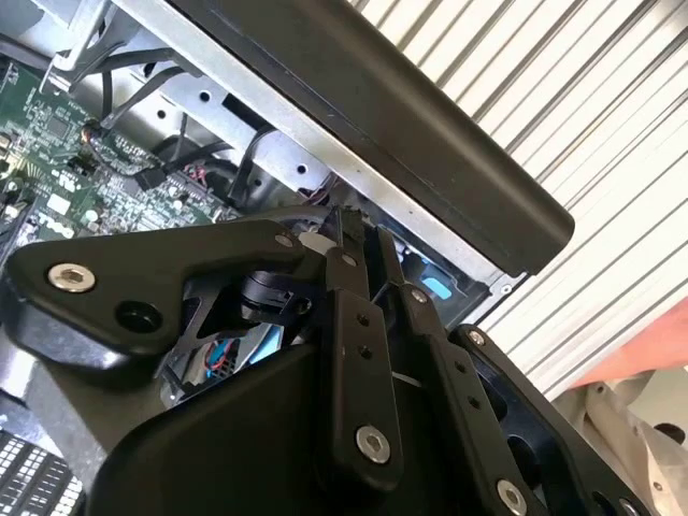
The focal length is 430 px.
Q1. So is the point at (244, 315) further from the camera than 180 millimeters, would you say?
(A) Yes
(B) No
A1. (B)

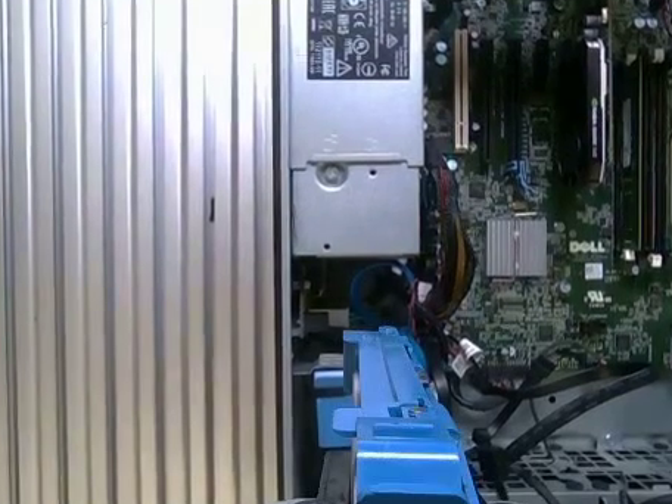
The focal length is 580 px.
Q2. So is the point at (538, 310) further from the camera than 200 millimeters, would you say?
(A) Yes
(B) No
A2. (A)

